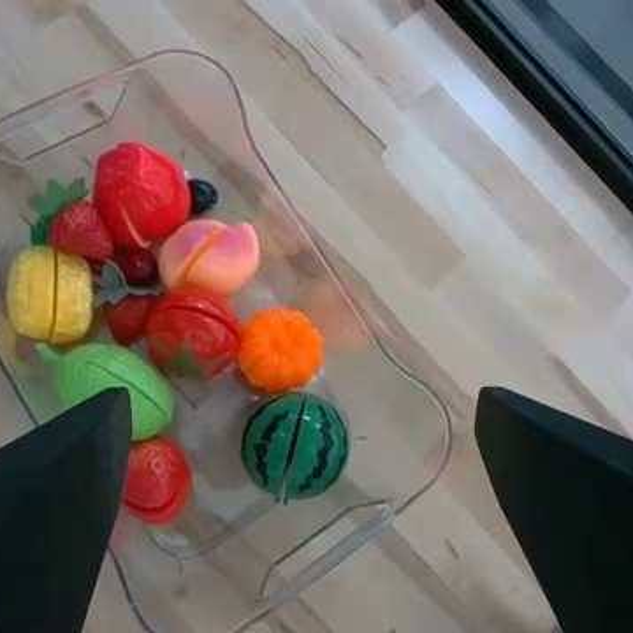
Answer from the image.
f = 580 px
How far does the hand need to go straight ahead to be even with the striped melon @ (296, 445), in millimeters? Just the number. 165
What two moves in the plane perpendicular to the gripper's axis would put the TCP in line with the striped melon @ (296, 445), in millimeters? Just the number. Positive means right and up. [4, -116]
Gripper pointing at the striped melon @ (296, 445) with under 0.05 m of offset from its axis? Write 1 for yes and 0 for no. 0
